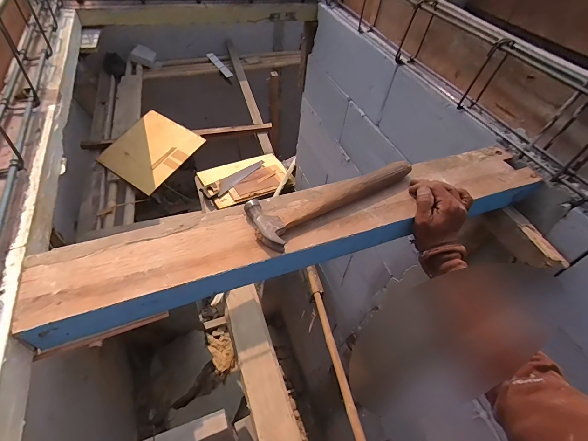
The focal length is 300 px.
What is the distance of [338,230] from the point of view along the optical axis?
0.448m

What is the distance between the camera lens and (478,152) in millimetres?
593

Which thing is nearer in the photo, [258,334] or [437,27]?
[437,27]

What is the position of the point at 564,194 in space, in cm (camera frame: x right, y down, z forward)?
(48.4, -4.7, 54.1)

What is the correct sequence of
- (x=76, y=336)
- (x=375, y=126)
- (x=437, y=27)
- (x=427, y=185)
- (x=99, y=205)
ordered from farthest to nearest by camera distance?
(x=99, y=205) > (x=375, y=126) > (x=437, y=27) > (x=427, y=185) > (x=76, y=336)

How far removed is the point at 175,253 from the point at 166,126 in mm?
2064

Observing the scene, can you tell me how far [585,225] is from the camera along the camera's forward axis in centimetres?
52.0

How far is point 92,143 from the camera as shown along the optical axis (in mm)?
2129

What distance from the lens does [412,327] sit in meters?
1.170

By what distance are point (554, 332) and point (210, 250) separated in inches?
25.83

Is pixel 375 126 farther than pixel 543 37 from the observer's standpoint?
No

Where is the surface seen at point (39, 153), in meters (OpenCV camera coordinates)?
(-0.436, -0.114, 0.518)

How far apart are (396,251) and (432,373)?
1.911 feet

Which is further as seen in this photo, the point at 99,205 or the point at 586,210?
the point at 99,205

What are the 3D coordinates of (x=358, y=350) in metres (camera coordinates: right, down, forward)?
(0.325, 0.654, 1.526)

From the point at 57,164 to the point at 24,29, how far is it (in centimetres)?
52.0

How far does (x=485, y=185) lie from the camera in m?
0.544

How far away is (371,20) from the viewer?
101.8 cm

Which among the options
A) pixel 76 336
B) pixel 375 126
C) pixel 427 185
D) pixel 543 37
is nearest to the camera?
pixel 76 336

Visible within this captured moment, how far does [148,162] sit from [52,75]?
4.716 ft

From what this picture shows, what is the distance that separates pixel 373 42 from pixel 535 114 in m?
0.537

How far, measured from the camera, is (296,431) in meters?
1.172

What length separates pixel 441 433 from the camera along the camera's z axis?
1069 mm
